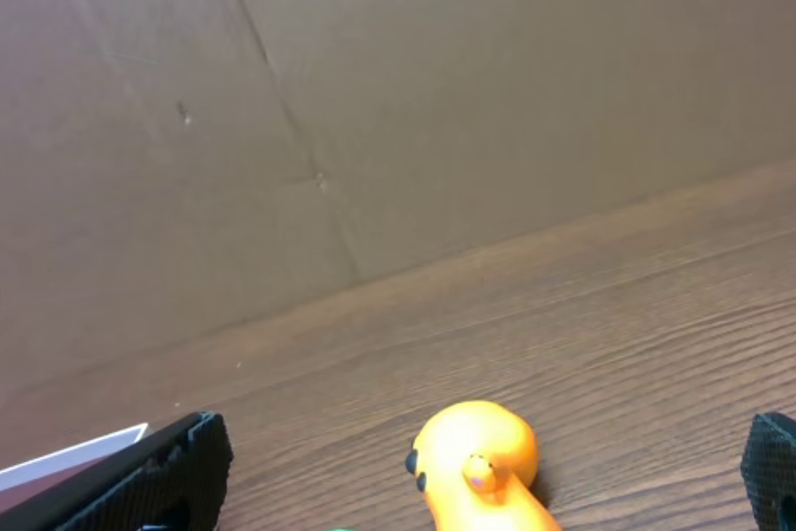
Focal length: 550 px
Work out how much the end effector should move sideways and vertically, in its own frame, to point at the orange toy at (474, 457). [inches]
left: 0.1, down: 4.7

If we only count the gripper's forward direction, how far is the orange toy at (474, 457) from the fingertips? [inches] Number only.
4.5

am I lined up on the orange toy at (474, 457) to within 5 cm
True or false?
False

